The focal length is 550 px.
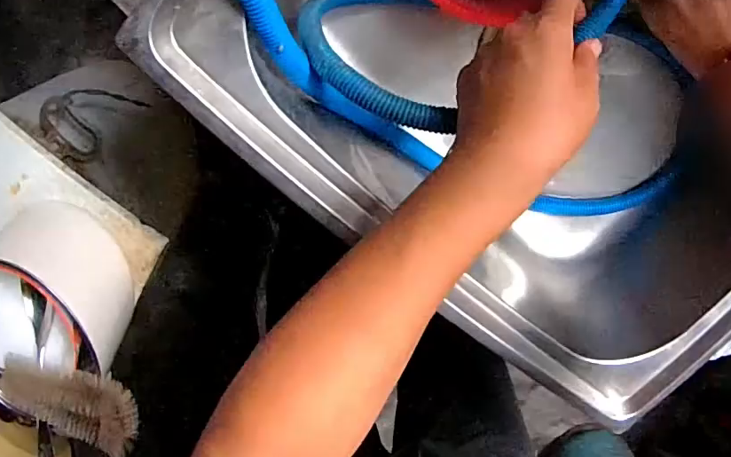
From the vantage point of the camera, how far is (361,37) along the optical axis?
1.628 ft

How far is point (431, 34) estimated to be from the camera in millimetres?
504

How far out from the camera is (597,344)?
41.7cm

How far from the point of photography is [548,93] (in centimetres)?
26.3

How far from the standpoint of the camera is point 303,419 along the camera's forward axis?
0.245m

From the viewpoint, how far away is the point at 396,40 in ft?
1.641

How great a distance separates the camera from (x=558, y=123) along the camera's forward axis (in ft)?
0.865
